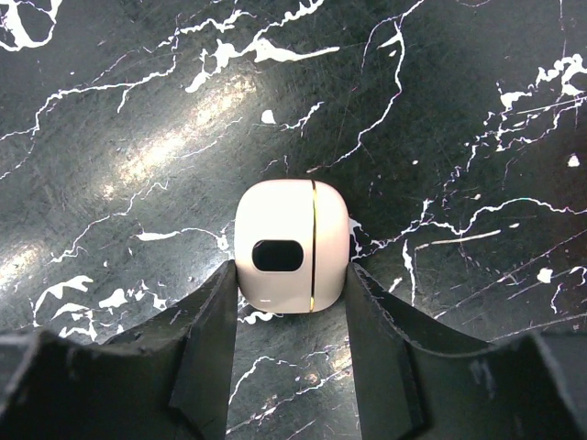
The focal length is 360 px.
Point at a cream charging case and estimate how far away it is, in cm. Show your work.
Location: (292, 240)
Endpoints: (292, 180), (292, 313)
Apparent size = 313 - 180 = 133 px
Physical size: about 5.4 cm
Depth = focal length * physical size / apparent size = 360 * 5.4 / 133 = 14.6 cm
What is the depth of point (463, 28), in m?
0.139
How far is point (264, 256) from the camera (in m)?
0.136
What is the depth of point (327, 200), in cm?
14.1
